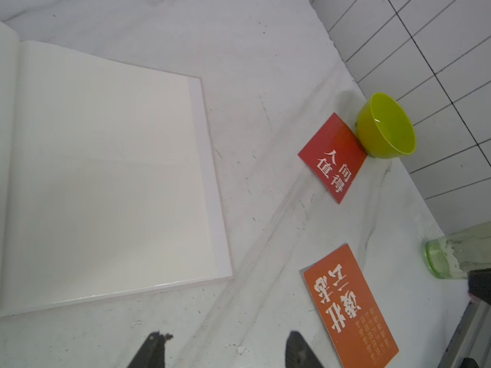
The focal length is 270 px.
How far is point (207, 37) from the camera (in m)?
0.384
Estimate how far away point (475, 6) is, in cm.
43.6
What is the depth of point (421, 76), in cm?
51.5
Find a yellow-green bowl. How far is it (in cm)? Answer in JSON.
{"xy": [385, 114], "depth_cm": 48.4}
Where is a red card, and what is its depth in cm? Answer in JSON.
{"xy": [332, 154], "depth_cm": 41.9}
